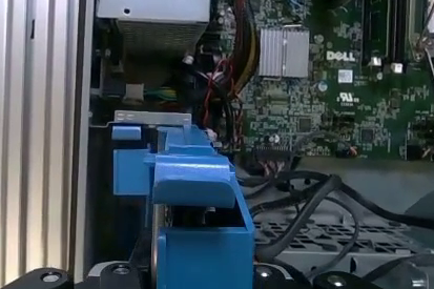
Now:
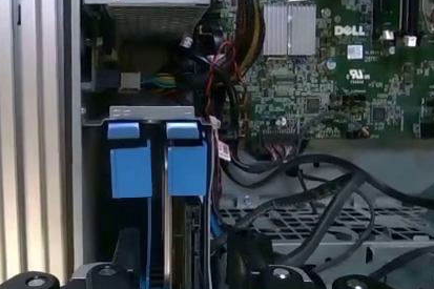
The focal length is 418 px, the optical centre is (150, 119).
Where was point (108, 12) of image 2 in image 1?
[118, 26]
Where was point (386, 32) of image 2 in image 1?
[374, 58]
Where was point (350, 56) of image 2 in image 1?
[341, 80]
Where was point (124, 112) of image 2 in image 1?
[127, 117]
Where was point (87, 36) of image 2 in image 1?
[97, 47]
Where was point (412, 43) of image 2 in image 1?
[398, 70]
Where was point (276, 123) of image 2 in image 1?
[270, 140]
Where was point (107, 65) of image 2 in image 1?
[114, 75]
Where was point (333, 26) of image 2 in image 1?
[325, 52]
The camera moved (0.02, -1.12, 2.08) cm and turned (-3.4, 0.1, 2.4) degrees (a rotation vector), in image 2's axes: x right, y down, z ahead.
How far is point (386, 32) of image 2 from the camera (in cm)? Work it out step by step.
Same point in image 1: (374, 58)
Lens distortion: small
Without the rotation = (374, 58) rotated by (3.4, -0.1, -2.4) degrees = (372, 23)
Shift in x = 372 - 386 = -14 px
Pixels from centre = 372 - 150 = 222 px
Depth = (focal length * move right - pixels from centre * move ahead) / shift = (418 * 0.02 - 222 * 2.08) / (-14) = (8.36 - 461.76) / (-14) = -453.4 / (-14) = 32.4 cm
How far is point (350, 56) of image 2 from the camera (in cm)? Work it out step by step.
Same point in image 1: (341, 80)
Lens distortion: small
Without the rotation = (341, 80) rotated by (3.4, -0.1, -2.4) degrees = (339, 47)
Shift in x = 339 - 350 = -11 px
Pixels from centre = 339 - 150 = 189 px
Depth = (focal length * move right - pixels from centre * move ahead) / shift = (418 * 0.02 - 189 * 2.08) / (-11) = (8.36 - 393.12) / (-11) = -384.76 / (-11) = 35.0 cm
